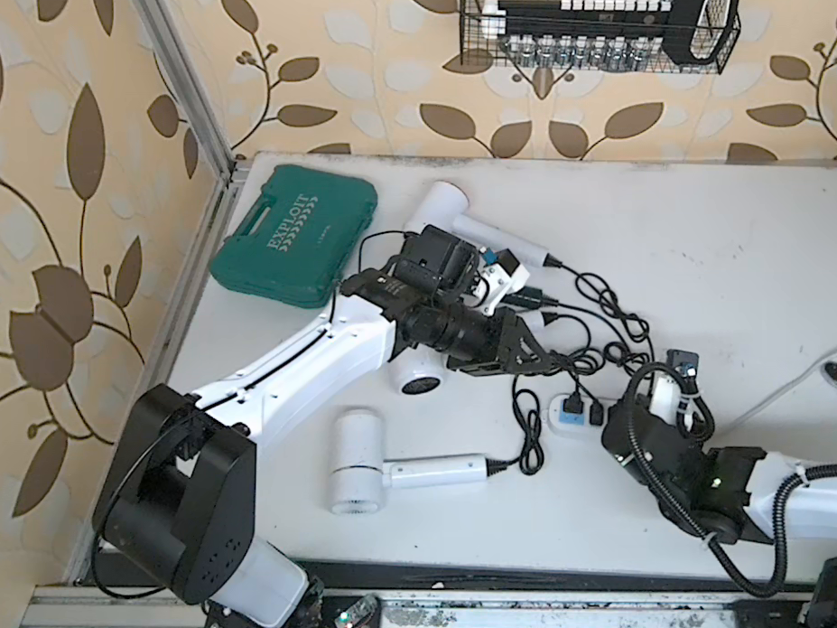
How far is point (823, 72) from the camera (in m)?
1.108
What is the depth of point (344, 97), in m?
1.158
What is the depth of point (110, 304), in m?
0.942
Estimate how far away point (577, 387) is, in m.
0.865
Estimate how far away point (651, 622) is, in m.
0.765
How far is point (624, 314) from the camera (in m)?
1.001
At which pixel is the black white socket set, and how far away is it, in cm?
(696, 21), 85.7 cm
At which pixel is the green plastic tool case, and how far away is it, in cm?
(293, 239), 105.6 cm
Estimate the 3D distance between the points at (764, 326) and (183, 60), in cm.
101.4
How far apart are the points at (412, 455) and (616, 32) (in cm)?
62.3
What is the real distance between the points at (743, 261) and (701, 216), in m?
0.104
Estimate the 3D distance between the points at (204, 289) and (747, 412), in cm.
84.9
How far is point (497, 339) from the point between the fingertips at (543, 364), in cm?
10.8
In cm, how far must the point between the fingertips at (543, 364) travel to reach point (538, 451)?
15.5
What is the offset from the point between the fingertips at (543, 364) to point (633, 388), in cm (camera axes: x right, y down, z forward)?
8.2, -0.3, -13.4
